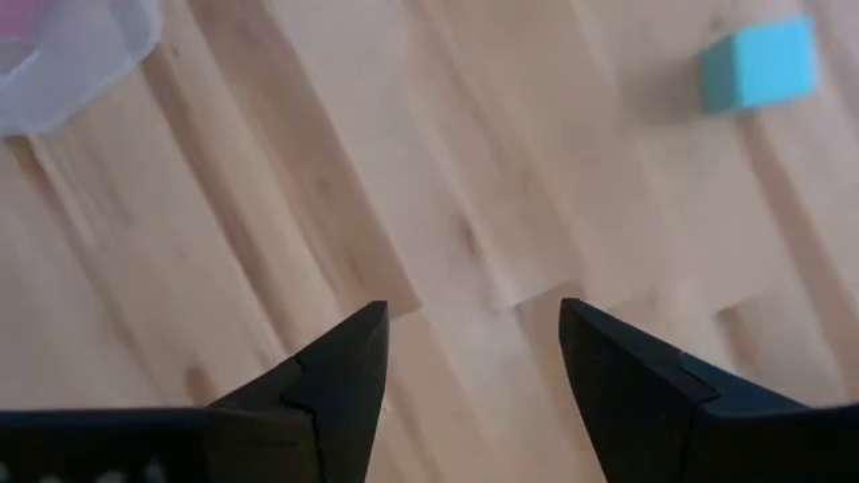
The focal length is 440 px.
1. Estimate the distance between the fingertips and the small teal block. Answer in cm.
Around 16.7 centimetres to the small teal block.
